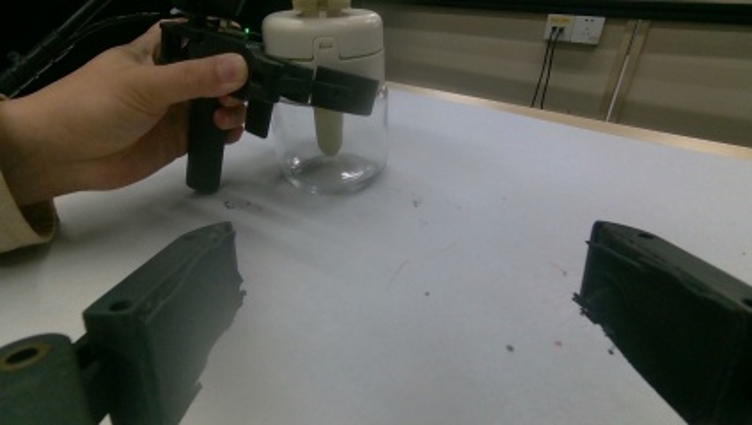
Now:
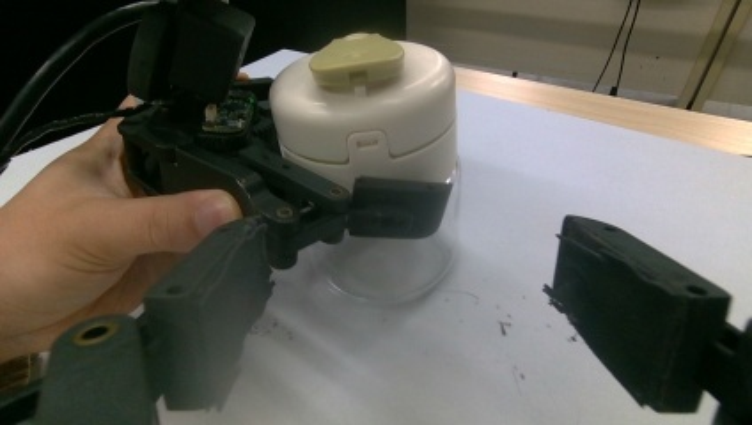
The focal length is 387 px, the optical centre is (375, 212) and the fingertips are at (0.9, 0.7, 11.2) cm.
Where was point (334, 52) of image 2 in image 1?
out of view
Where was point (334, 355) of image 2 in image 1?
[293, 217]
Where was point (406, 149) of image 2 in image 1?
[349, 55]
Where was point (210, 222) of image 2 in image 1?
[227, 70]
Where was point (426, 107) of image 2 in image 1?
[364, 30]
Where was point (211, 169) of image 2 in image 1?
[228, 40]
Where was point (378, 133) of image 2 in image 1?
[333, 39]
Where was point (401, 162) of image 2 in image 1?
[346, 63]
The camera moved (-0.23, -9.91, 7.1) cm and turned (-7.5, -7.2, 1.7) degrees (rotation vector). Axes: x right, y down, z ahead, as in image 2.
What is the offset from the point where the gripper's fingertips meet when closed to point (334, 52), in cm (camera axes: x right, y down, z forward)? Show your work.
Same point in image 1: out of view, so can't triangulate
Depth by eye ≈ 14.6 cm
Right of the camera = (x - centre x) * depth / focal length = (334 - 375) * 14.6 / 387 = -1.5 cm
Down from the camera = (y - centre y) * depth / focal length = (52 - 212) * 14.6 / 387 = -6.0 cm
From the fingertips = (right, down, depth) - fingertips = (-1.5, -6.0, 14.6) - (0.9, 0.7, 11.2) = (-2.4, -6.7, 3.4) cm
Between the fingers? no
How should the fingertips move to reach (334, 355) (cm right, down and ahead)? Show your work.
Same point in image 1: (293, 217)
Lens distortion: small
Corrected for the turn = (293, 217) rotated by (7.5, 7.2, -1.7) degrees = (342, 168)
Disparity in y = 168 - 355 = -187 px
Pixels from centre = 168 - 212 = -44 px
Depth = (focal length * move down - pixels from centre * move ahead) / disparity = (387 * (-9.91) - (-44) * 7.1) / (-187) = (-3835.17 - (-312.4)) / (-187) = -3522.77 / (-187) = 18.8 cm
Right of the camera = (x - centre x) * depth / focal length = (334 - 375) * 18.8 / 387 = -2.0 cm
Down from the camera = (y - centre y) * depth / focal length = (355 - 212) * 18.8 / 387 = 6.9 cm
From the fingertips = (right, down, depth) - fingertips = (-2.0, 6.9, 18.8) - (0.9, 0.7, 11.2) = (-2.9, 6.2, 7.6) cm
Between the fingers? no
